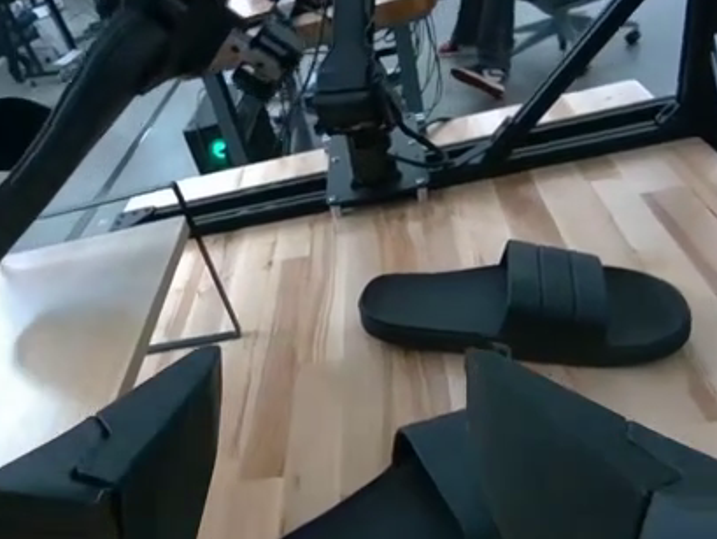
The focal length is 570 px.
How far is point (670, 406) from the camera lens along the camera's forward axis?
43.0 centimetres

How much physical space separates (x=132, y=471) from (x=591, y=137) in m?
0.753

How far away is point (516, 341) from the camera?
1.566ft

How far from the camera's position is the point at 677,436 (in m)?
0.410

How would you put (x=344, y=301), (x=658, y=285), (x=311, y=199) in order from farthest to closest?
1. (x=311, y=199)
2. (x=344, y=301)
3. (x=658, y=285)

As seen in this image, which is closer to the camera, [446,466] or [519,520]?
[519,520]

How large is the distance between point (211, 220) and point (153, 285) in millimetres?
364

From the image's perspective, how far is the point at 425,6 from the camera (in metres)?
1.631

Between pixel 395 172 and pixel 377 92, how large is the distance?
0.400ft

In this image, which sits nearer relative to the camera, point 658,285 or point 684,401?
point 684,401

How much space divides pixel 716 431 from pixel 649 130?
0.417 m

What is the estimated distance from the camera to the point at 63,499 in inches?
2.01

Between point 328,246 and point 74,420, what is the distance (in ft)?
1.337

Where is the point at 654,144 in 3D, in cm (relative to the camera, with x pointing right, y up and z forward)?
(35.1, 14.8, 71.4)

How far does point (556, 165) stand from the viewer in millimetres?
724

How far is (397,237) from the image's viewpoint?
677mm

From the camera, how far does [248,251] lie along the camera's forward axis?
0.725 meters

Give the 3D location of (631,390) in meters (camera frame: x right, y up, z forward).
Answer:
(0.204, -0.091, 0.446)

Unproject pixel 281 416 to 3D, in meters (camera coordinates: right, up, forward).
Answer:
(-0.068, -0.130, 0.495)

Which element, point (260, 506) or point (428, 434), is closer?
point (428, 434)

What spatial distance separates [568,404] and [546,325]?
0.400 m

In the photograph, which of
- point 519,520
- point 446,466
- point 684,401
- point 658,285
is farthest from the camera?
point 658,285

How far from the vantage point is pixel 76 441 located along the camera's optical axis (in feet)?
0.212
